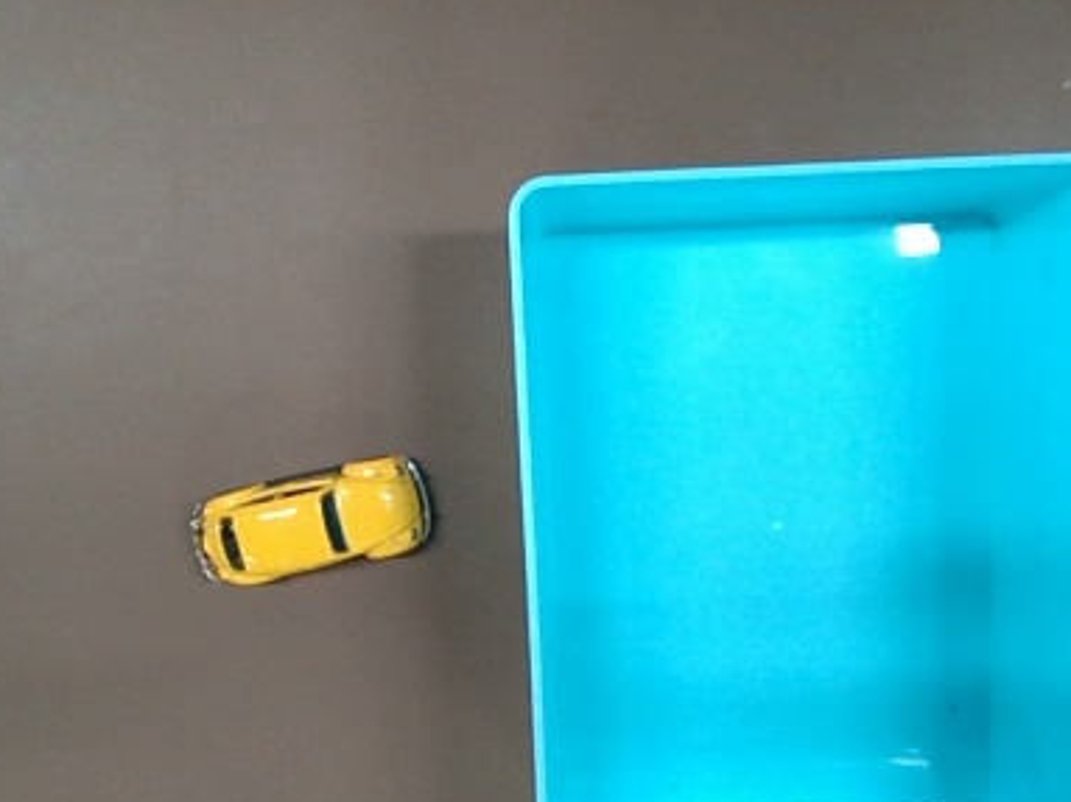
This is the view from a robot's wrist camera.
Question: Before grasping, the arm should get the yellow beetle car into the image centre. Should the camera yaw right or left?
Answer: Left.

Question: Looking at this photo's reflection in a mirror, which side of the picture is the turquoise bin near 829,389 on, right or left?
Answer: Left.

